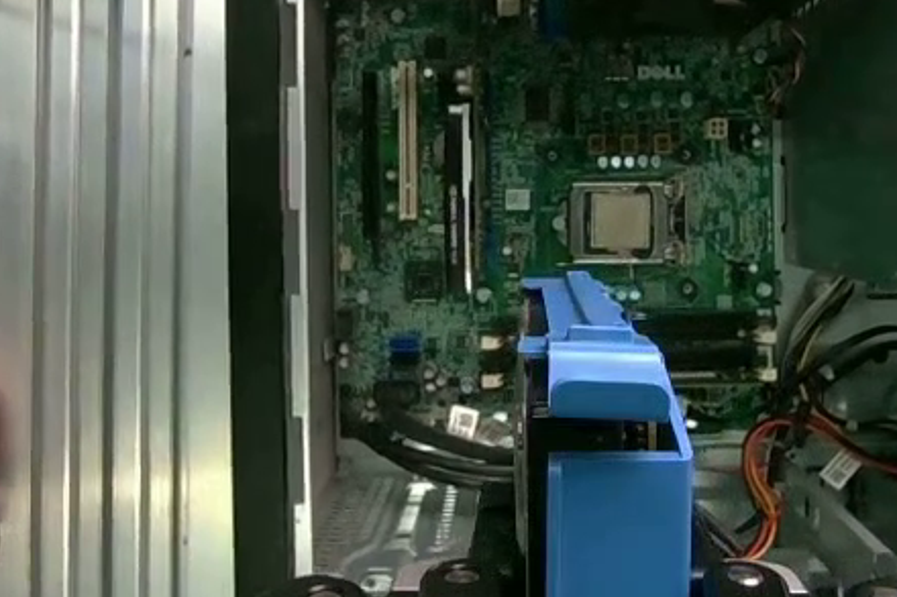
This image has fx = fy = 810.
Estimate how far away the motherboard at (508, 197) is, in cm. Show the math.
Physical span ~ 24.2 cm
Opposite edges: (337, 197), (773, 197)
Apparent span = 773 - 337 = 436 px
Distance from the camera = focal length * physical span / apparent span = 810 * 24.2 / 436 = 45.0 cm
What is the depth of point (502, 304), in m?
0.445
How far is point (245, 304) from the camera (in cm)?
28.6
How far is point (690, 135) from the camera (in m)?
0.450
